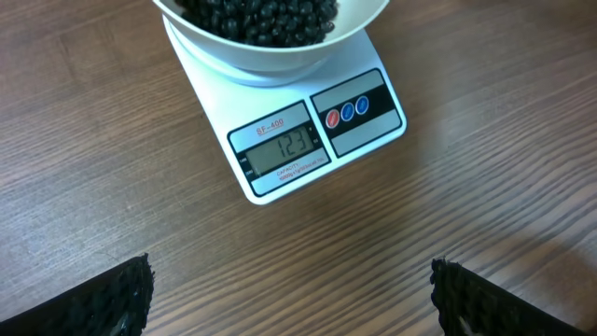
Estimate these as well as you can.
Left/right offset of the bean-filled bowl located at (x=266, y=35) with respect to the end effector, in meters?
0.022 meters to the left, roughly.

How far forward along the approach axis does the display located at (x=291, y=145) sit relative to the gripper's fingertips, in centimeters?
About 15.5 centimeters, forward only.

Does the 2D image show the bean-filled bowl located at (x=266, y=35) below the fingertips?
No.

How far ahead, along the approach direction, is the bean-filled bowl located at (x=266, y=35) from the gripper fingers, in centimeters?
Around 15.4 centimeters forward.

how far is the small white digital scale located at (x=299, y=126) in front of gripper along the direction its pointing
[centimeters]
16.2 centimeters.

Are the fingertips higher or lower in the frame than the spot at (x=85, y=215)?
In the frame, the fingertips appear lower than the spot at (x=85, y=215).

